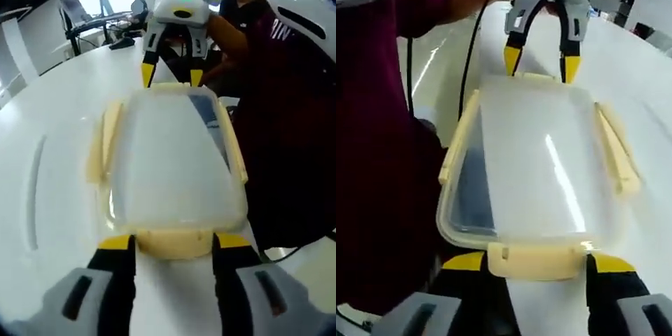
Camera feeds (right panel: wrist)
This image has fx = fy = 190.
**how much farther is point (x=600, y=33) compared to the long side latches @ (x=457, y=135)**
15.7in.

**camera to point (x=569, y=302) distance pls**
3.7in.

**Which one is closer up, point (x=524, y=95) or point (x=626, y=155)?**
Point (x=626, y=155).

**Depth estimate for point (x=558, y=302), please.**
3.8in.

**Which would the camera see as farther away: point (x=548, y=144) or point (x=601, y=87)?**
Point (x=601, y=87).

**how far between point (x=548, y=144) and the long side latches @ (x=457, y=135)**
3.3in.

